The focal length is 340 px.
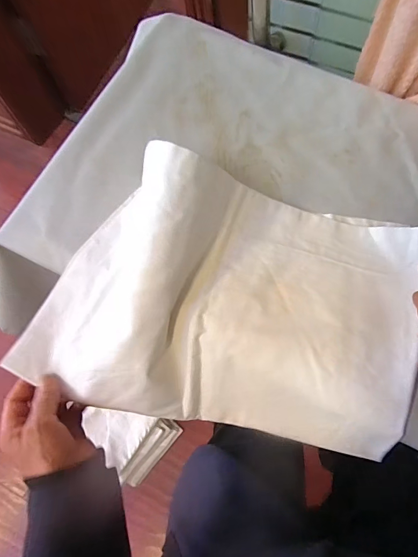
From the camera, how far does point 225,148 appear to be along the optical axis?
16.17 inches

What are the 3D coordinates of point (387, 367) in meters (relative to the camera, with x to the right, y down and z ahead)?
(0.166, 0.083, 0.294)

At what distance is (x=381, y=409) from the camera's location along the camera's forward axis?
0.936 ft

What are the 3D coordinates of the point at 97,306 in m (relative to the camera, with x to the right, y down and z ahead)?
(-0.114, 0.032, 0.367)

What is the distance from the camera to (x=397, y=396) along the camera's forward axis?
28.5 cm

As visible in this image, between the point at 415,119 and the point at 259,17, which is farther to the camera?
the point at 259,17

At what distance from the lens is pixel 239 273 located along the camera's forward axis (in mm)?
345

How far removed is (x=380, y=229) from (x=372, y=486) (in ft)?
1.350

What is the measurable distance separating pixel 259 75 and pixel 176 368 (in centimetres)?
37.9

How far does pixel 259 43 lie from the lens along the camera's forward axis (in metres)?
0.486

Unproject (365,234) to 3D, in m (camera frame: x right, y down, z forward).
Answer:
(0.163, -0.044, 0.344)

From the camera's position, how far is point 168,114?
44.2 cm

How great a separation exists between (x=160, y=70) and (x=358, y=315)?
39.0 centimetres

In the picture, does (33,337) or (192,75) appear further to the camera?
(192,75)

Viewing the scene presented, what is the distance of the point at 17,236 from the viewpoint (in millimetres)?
396

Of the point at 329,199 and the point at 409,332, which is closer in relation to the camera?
the point at 409,332

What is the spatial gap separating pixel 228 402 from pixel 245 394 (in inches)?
1.05

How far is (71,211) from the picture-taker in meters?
0.407

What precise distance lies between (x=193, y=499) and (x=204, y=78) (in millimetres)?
540

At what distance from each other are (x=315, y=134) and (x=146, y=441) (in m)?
0.846

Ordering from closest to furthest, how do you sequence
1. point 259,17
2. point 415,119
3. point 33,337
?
point 33,337
point 415,119
point 259,17

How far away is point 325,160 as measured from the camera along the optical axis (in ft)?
1.308

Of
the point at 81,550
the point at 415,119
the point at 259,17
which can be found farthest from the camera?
the point at 259,17
